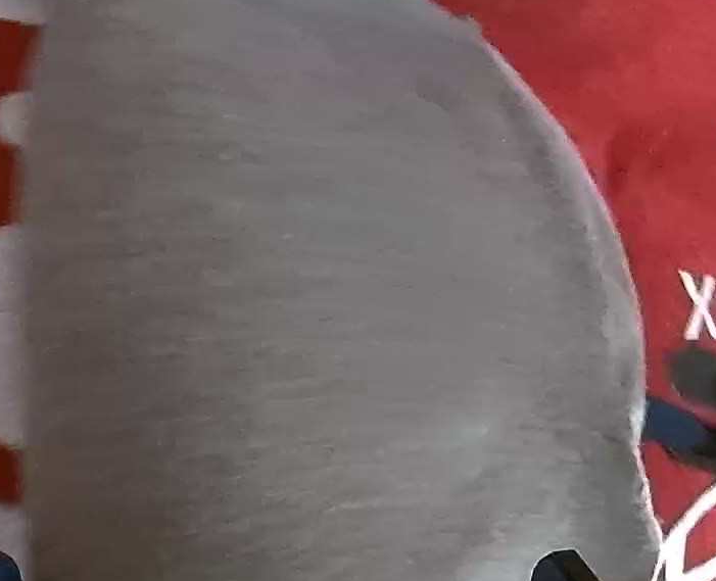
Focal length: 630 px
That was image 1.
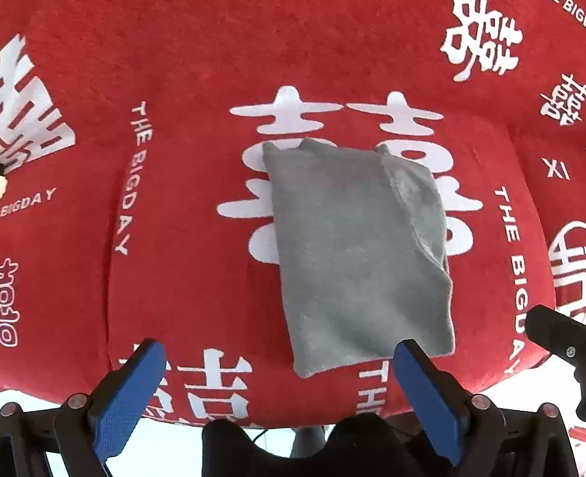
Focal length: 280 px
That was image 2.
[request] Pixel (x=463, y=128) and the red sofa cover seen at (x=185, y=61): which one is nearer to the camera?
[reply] the red sofa cover seen at (x=185, y=61)
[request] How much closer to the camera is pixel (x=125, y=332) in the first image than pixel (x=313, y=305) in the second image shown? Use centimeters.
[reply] 18.6cm
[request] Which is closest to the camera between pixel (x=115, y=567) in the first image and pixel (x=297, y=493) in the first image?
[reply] pixel (x=115, y=567) in the first image
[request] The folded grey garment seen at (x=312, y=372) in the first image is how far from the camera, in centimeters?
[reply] 13.2cm
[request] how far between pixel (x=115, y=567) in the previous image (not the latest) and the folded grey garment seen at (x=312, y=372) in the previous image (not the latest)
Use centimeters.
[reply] 5.7cm
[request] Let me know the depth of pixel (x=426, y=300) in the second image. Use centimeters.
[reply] 29.9cm
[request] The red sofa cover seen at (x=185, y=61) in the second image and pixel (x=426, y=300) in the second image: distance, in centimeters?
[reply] 47.4cm
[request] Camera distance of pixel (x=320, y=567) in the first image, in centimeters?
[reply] 12.0cm
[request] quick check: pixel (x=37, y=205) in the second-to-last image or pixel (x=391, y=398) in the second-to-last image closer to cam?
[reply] pixel (x=37, y=205) in the second-to-last image
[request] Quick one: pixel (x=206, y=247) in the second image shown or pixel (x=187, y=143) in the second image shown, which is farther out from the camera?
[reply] pixel (x=187, y=143) in the second image shown
